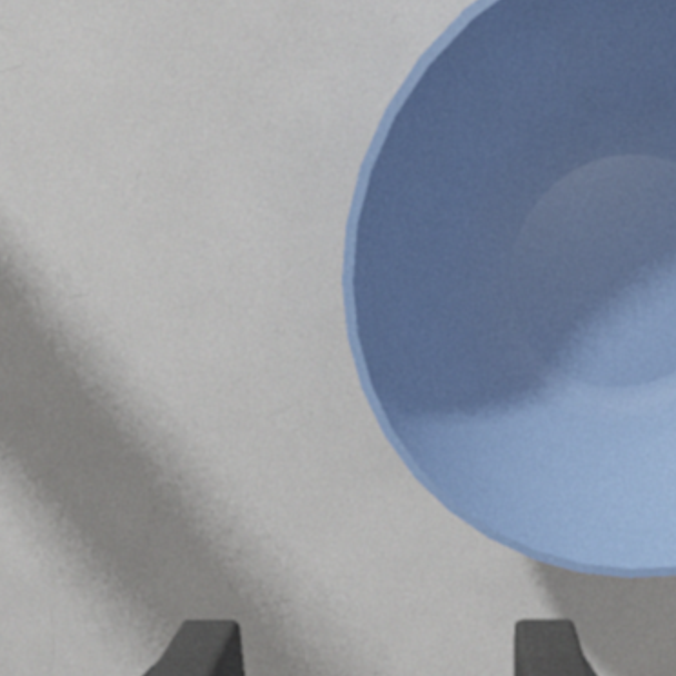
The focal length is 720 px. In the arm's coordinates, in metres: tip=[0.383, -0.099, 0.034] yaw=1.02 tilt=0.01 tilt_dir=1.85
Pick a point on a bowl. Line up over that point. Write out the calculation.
Bowl: pixel (667, 264)
Going straight down, the gripper lands at: (406, 452)
Offset right in the picture ~ 0.085 m
Offset up in the picture ~ 0.050 m
Picture right, in the arm's axes = (cos(yaw), sin(yaw)) = (cos(1.02), sin(1.02)) = (0.523, 0.852)
Picture up, in the arm's axes = (-sin(yaw), cos(yaw)) = (-0.852, 0.523)
Move = offset right * picture right + offset up * picture up = 0.085 * (0.523, 0.852) + 0.050 * (-0.852, 0.523) = (0.002, 0.099) m
Target = tip + move = (0.383, -0.099) + (0.002, 0.099) = (0.385, 0.000) m
Length of the move = sqrt(0.002**2 + 0.099**2) = 0.099 m
Lined up before the move (within 0.02 m)? 0.099 >= 0.02, so no
